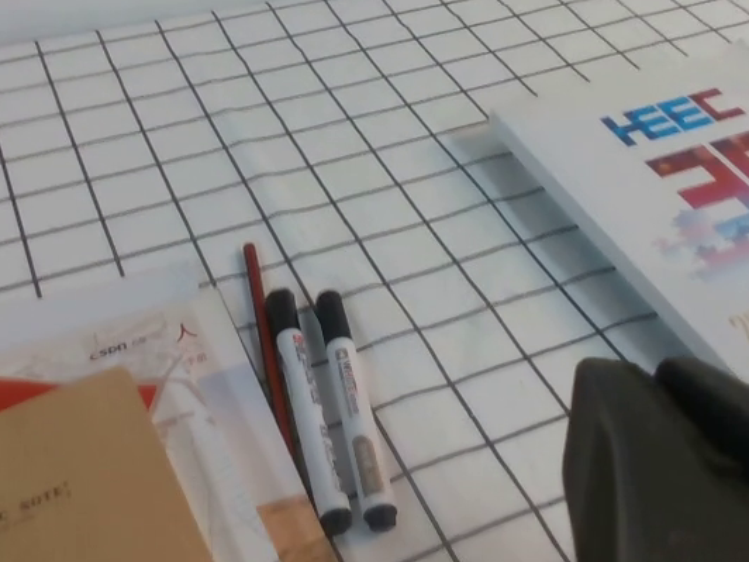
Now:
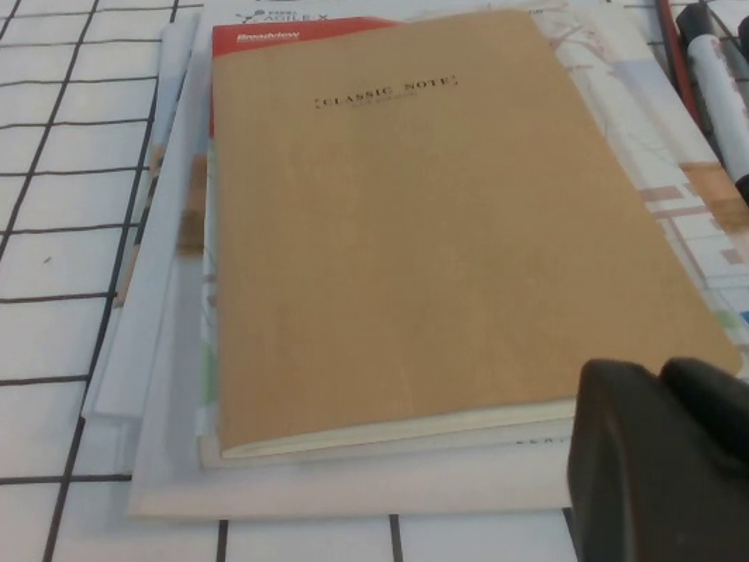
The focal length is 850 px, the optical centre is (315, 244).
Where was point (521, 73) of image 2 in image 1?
[128, 466]
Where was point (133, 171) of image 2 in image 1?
out of view
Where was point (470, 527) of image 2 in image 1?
out of view
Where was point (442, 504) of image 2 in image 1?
out of view
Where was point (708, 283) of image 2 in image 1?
out of view
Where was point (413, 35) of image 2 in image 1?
[22, 425]
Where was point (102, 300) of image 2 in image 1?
out of view
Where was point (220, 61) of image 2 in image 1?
out of view
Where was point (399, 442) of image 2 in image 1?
out of view
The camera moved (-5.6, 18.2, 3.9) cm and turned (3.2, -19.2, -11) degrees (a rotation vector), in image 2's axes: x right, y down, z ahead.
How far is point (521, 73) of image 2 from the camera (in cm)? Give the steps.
In image 1: (128, 466)
Lens distortion: small
Corrected for the turn = (128, 466) rotated by (-3.2, 19.2, 11) degrees = (371, 499)
Shift in y = 499 - 73 = 426 px
Pixels from centre = 499 - 244 = 255 px
Depth = (focal length · move down - pixels from centre · move ahead) / shift = (850 · 18.2 - 255 · 3.9) / 426 = (15470 - 994.5) / 426 = 14475.5 / 426 = 34.0 cm
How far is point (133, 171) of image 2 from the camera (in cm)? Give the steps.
In image 1: out of view, so can't triangulate
Depth by eye ≈ 37.7 cm
